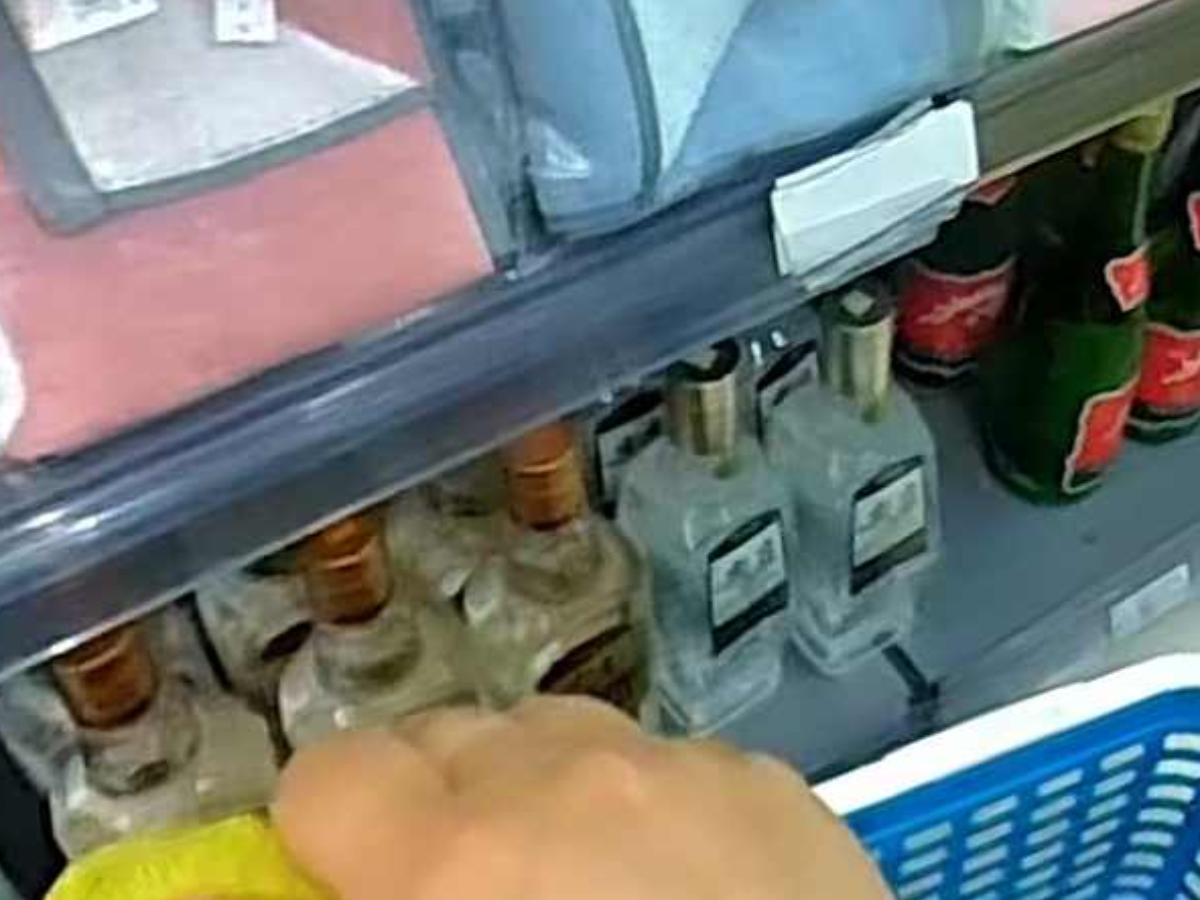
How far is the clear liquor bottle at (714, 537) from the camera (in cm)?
73.3
